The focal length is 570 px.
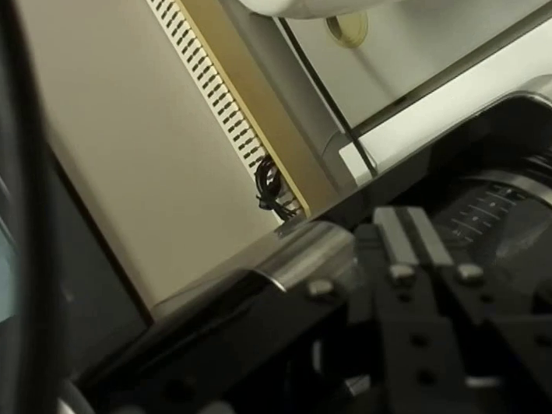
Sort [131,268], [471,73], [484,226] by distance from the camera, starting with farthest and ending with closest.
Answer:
1. [131,268]
2. [471,73]
3. [484,226]

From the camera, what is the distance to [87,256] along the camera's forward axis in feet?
2.080

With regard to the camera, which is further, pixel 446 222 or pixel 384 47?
pixel 384 47

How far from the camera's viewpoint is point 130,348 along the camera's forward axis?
8.79 inches

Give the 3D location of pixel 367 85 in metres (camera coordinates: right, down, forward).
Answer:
(0.118, -0.157, 0.725)

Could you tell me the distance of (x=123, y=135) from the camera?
27.56 inches

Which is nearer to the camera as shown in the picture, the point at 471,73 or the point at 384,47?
the point at 471,73

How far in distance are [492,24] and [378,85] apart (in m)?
0.170

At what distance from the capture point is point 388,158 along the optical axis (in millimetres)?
539

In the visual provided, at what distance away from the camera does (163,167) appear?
713mm

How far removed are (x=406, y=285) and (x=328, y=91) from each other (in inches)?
26.77

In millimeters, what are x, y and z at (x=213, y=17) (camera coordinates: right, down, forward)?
(-77, -238, 711)

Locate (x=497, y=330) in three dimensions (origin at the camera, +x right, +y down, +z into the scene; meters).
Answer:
(0.040, 0.022, 0.102)

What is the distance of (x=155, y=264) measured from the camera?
0.673m

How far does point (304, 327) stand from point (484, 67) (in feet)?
1.245

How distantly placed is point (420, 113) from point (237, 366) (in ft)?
1.439

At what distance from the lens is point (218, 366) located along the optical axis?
0.098 m

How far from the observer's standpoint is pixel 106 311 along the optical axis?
627 millimetres

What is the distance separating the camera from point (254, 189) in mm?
762

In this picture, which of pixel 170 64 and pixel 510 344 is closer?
pixel 510 344

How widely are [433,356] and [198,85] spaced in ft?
2.262

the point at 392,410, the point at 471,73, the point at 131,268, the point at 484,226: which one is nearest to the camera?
the point at 392,410

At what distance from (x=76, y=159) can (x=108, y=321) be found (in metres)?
0.187
